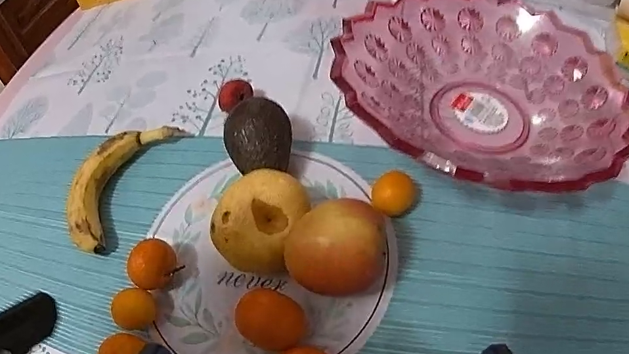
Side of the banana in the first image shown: left.
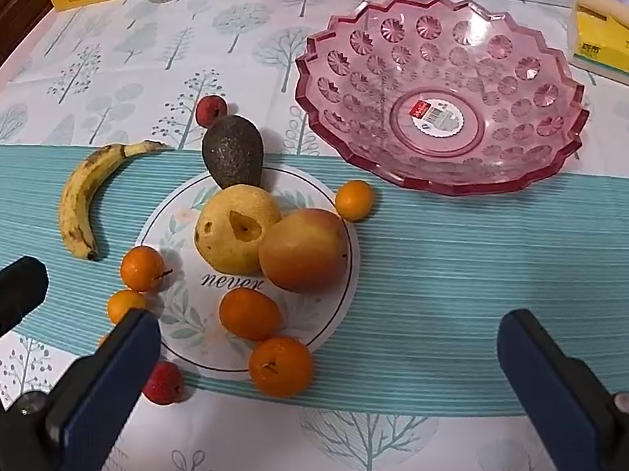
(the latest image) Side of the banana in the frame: left.
